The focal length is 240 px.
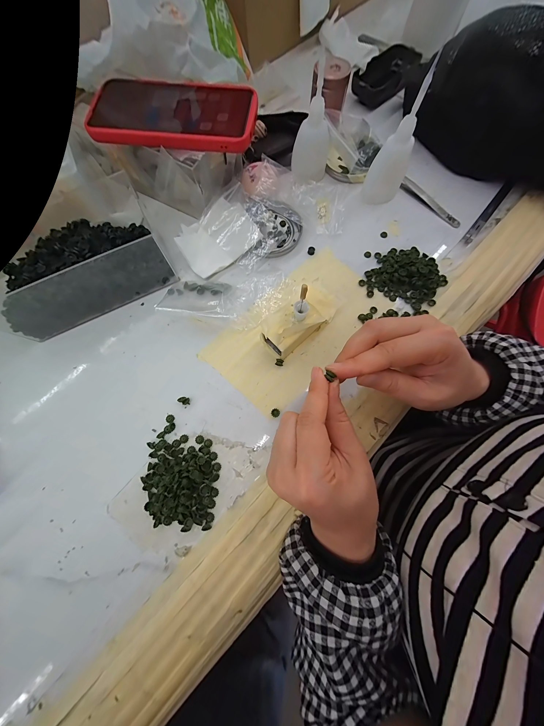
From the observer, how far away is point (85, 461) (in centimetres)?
23.1

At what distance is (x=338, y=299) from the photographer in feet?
0.780

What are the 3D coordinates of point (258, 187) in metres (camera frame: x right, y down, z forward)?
(-0.017, -0.219, 0.295)

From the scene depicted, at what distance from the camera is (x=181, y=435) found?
23.7 cm

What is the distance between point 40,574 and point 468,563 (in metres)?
0.340

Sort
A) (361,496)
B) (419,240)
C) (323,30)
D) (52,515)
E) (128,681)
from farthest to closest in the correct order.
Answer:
(323,30)
(419,240)
(52,515)
(128,681)
(361,496)

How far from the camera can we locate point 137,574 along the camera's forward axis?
0.678 feet

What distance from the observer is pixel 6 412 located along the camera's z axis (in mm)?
242

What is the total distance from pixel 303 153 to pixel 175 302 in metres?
0.243

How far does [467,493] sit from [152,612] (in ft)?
0.909

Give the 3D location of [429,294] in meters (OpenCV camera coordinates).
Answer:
(0.178, -0.078, 0.268)

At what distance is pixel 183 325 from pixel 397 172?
1.006ft

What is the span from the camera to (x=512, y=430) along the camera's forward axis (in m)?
0.210

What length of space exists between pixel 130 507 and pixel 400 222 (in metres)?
0.438

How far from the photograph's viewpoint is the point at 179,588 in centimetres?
20.1

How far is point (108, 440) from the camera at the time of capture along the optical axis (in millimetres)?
234

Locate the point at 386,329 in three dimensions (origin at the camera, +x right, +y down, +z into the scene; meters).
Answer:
(0.085, -0.025, 0.176)

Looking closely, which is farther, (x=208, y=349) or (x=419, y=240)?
(x=419, y=240)

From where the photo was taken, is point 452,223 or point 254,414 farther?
point 452,223

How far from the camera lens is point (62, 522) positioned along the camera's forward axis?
21.9cm

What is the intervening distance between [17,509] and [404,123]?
20.96 inches

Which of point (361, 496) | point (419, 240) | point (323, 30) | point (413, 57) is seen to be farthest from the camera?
point (323, 30)
